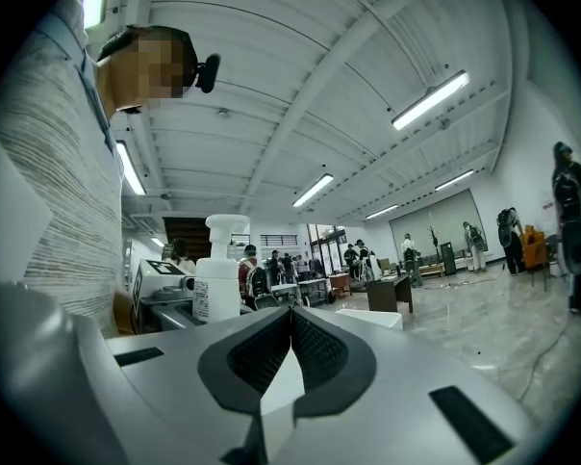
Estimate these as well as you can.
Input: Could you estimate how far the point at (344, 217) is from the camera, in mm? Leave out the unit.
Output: 5069
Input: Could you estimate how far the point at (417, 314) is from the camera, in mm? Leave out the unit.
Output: 1808
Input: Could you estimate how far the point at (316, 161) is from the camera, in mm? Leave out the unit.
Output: 2402
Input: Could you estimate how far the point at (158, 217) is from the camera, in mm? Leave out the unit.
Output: 2796
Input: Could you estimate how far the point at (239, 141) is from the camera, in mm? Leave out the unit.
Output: 1785
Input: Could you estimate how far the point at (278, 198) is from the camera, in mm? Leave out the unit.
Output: 3512
